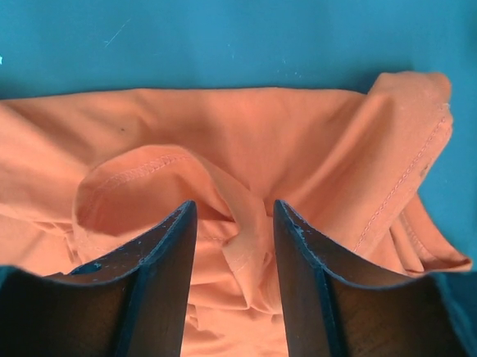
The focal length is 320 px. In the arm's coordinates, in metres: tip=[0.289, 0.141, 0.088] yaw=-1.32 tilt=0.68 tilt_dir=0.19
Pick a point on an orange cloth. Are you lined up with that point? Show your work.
Orange cloth: pixel (83, 170)
Where the gripper would land if it went straight down: (232, 183)
Gap right in the image ≈ -0.090 m
Gap up in the image ≈ 0.006 m
Image right, in the arm's axes = (cos(yaw), sin(yaw)) = (cos(-1.32), sin(-1.32)) = (0.248, -0.969)
Image up, in the arm's axes = (-sin(yaw), cos(yaw)) = (0.969, 0.248)
Move = gap right × image right + gap up × image up = -0.090 × (0.248, -0.969) + 0.006 × (0.969, 0.248) = (-0.017, 0.089) m
Target = tip + move = (0.289, 0.141) + (-0.017, 0.089) = (0.272, 0.230) m
Length of the move = √((-0.017)² + 0.089²) = 0.091 m
Lined up (within 0.02 m)? 0.091 ≥ 0.02, so no
